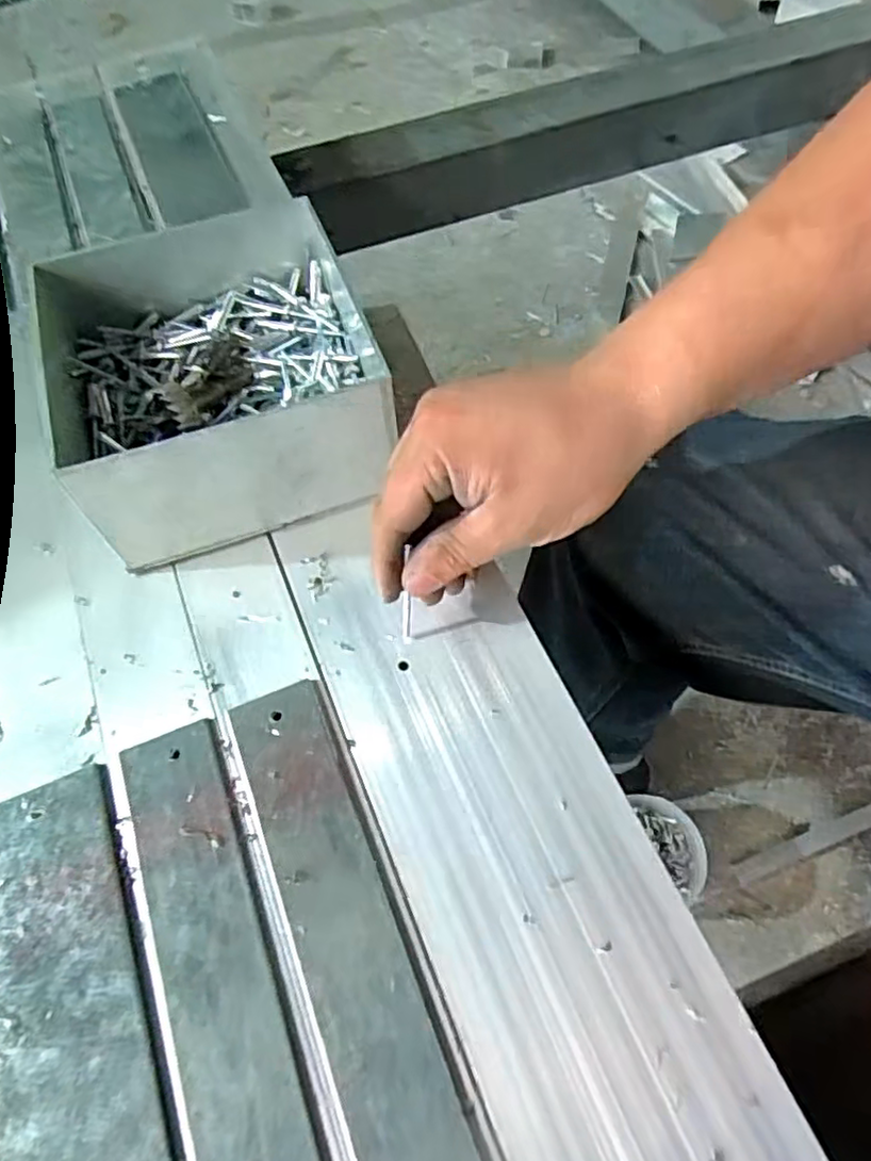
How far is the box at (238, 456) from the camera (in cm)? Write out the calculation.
Edges: (54, 464), (385, 362)
Physical span ≈ 18.5 cm
Apparent span = sqrt((385 - 54)^2 + (464 - 362)^2) = 346 px
Focal length ≈ 700 px
Distance = focal length * physical span / apparent span = 700 * 18.5 / 346 = 37.4 cm
